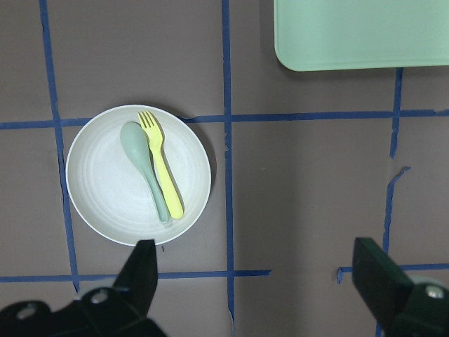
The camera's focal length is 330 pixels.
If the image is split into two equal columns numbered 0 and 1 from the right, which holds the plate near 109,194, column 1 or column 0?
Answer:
Column 1.
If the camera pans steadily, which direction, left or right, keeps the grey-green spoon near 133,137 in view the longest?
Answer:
Left.
